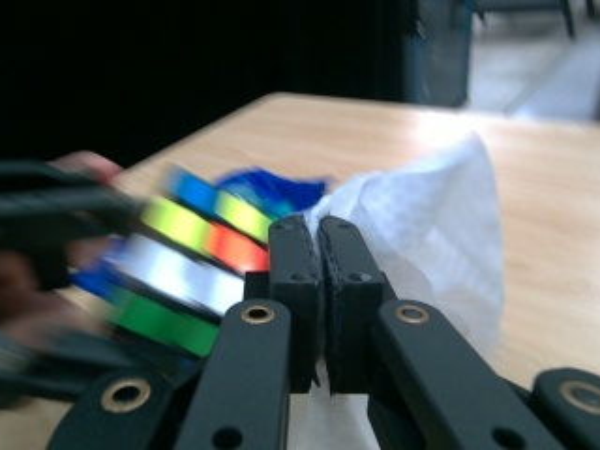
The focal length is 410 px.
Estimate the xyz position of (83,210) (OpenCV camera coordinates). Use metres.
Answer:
(-0.084, -0.005, 0.152)

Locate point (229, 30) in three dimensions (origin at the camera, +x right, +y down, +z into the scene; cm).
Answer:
(-21.0, -57.8, 119.9)

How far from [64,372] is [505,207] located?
13.32 inches

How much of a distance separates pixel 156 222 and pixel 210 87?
3.822 feet

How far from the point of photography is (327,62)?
4.542 feet

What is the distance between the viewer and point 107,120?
987 millimetres

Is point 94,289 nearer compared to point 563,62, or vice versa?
point 94,289

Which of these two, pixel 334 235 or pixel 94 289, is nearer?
pixel 334 235

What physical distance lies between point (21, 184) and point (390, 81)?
1.428 m

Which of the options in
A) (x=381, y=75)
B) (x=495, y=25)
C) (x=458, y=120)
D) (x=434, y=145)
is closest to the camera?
(x=434, y=145)

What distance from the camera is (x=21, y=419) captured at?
24.8 centimetres

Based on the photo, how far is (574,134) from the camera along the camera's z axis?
42.6 centimetres

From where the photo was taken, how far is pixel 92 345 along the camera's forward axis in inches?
4.31

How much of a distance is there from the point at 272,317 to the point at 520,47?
10.856 feet

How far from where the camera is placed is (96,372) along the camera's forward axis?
107 millimetres

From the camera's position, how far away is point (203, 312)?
0.405 feet

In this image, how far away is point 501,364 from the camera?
23.2cm
